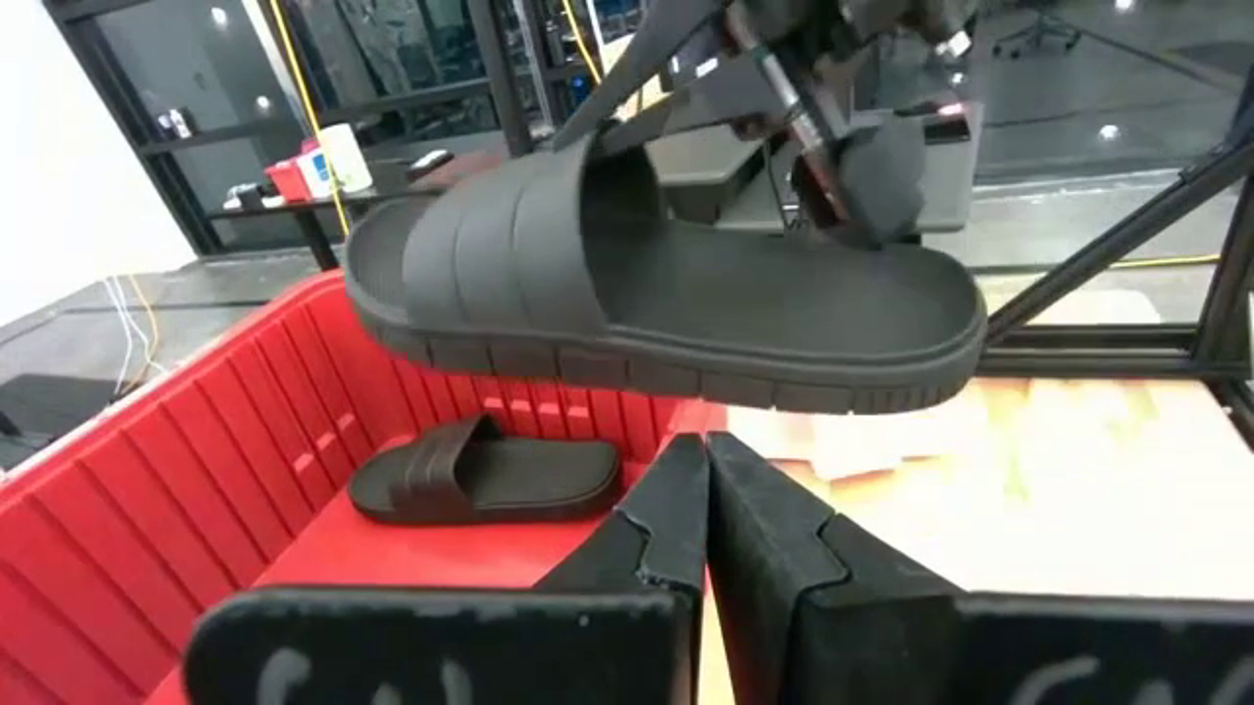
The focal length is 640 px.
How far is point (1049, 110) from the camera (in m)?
3.311
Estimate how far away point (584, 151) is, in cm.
21.9
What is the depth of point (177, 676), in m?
0.506
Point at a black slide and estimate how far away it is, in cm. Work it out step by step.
Pixel: (467, 476)
Endpoints: (354, 474), (619, 464)
Size in the image = sqrt((619 - 354)^2 + (474 - 464)^2) = 265 px
Actual size: about 27.0 cm
Distance from the camera = focal length * actual size / size in the image = 640 * 27.0 / 265 = 65.2 cm
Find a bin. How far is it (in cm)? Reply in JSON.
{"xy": [185, 508], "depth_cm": 51.6}
